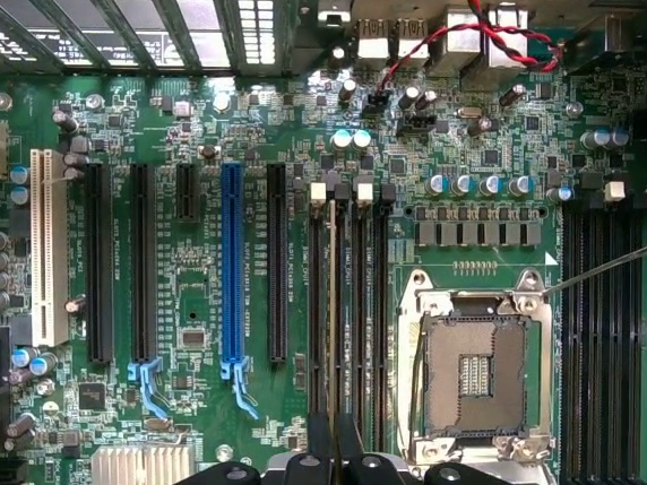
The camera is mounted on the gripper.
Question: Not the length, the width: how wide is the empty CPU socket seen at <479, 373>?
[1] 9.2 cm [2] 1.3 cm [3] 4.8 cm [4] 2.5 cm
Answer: [3]

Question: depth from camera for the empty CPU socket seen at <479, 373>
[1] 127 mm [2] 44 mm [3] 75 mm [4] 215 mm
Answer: [4]

